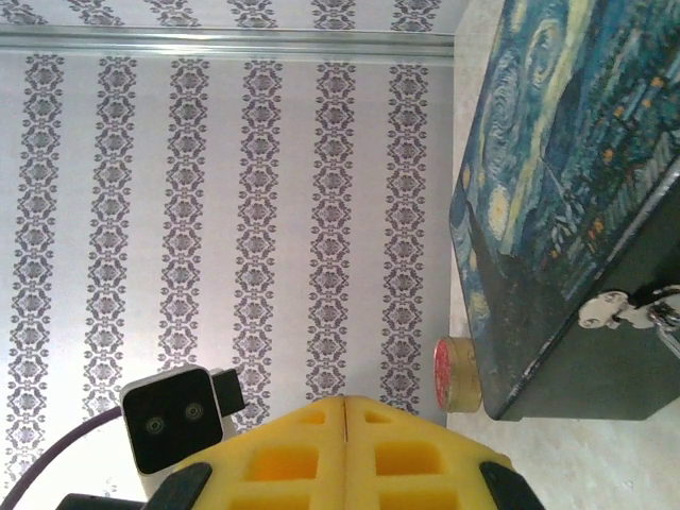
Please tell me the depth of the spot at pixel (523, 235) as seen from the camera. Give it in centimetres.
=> ~20.3cm.
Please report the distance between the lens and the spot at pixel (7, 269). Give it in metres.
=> ~0.756m.
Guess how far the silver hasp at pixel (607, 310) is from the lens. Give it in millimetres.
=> ~147mm.
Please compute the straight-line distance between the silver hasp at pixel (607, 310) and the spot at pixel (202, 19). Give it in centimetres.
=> ~78.5cm.
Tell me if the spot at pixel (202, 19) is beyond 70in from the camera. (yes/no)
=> No.
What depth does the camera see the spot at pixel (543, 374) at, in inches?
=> ~7.5in.
